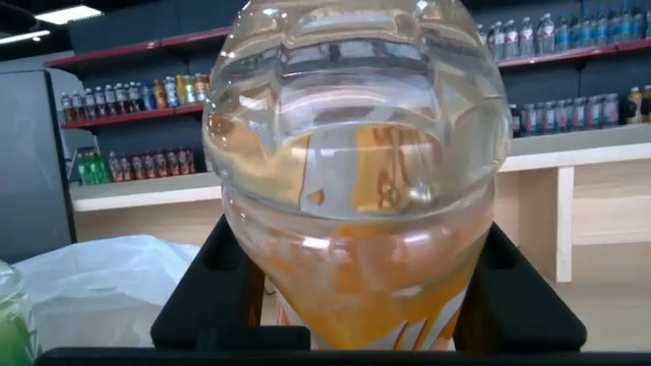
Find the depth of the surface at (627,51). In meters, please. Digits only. 1.753
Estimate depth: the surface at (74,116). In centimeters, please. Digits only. 196.5
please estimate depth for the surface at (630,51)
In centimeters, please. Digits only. 175.4
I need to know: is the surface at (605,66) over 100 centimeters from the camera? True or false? true
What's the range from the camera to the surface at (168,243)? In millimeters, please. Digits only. 409
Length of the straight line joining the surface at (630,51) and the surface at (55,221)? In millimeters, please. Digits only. 2486
